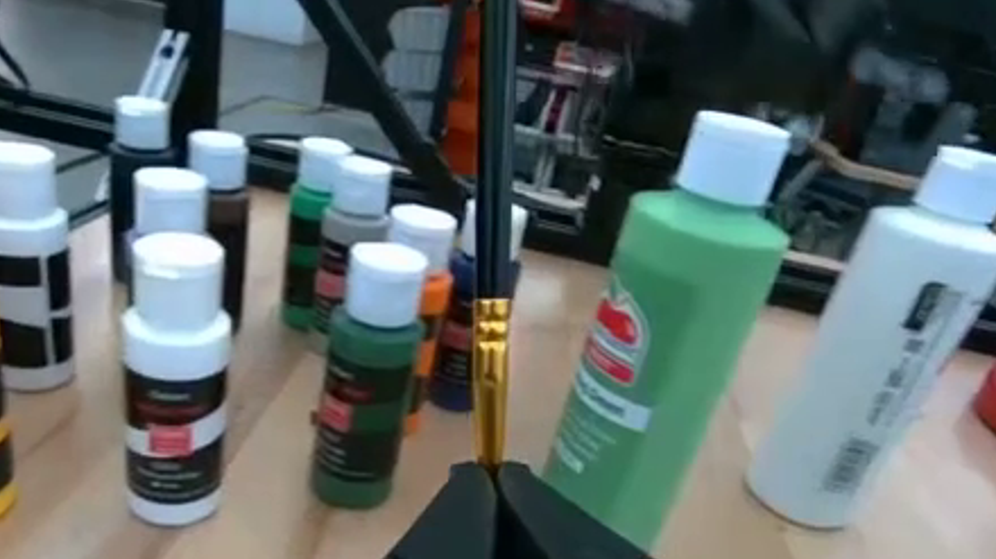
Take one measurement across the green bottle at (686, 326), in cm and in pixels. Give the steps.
Actual size ≈ 4.4 cm
Edge pixels: (608, 292), (738, 350)
Apparent size = √((738 - 608)² + (350 - 292)²) = 142 px
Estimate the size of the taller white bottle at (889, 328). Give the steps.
Actual size ≈ 16.1 cm
Edge pixels: (785, 517), (986, 155)
Apparent size = √((986 - 785)² + (517 - 155)²) = 414 px
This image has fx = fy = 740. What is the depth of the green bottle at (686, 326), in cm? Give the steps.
Depth = focal length · actual size / apparent size = 740 · 4.4 / 142 = 22.9 cm
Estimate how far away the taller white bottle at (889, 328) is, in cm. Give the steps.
Depth = focal length · actual size / apparent size = 740 · 16.1 / 414 = 28.8 cm
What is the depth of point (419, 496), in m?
0.298
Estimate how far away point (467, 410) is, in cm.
35.9
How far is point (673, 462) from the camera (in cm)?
24.9
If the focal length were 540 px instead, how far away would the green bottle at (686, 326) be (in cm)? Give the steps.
Depth = focal length · actual size / apparent size = 540 · 4.4 / 142 = 16.7 cm
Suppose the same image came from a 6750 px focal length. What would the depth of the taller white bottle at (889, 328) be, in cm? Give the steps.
Depth = focal length · actual size / apparent size = 6750 · 16.1 / 414 = 262.5 cm
